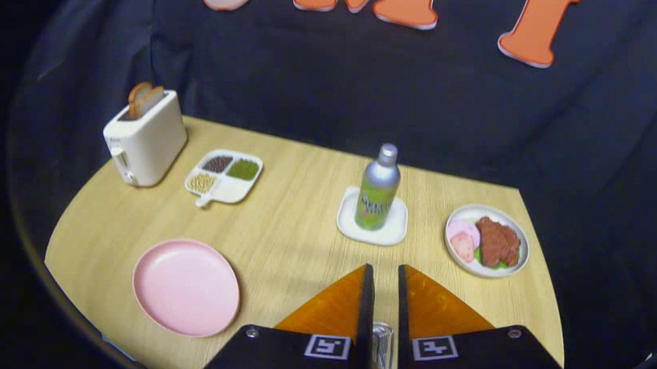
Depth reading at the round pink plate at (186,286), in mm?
353
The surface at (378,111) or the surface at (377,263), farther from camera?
surface at (378,111)
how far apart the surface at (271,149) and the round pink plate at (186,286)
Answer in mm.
426
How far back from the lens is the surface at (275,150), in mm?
651
